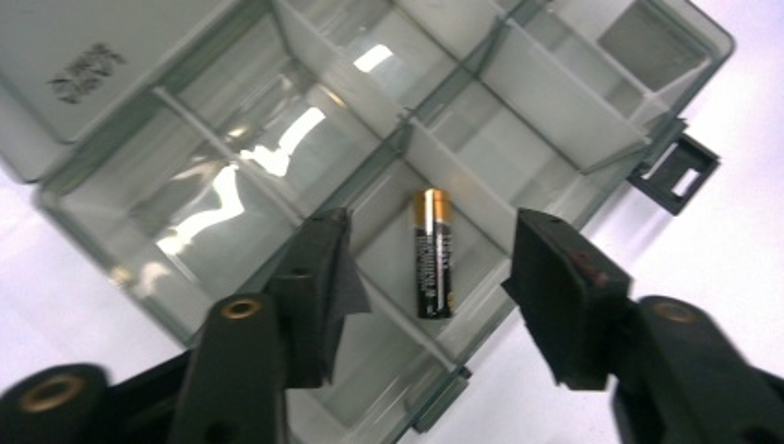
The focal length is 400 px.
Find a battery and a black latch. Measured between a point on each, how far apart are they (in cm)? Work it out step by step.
Battery: at (431, 198), depth ≈ 15.2 cm
Black latch: at (673, 180), depth ≈ 14.6 cm
Offset across the image ≈ 8.9 cm
Depth offset = 15.2 - 14.6 = 0.6 cm
Total distance = √(offset across the image² + depth offset²) = √(8.9² + 0.6²) = 8.9 cm
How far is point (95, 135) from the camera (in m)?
0.123
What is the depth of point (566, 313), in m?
0.076
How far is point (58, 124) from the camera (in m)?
0.142
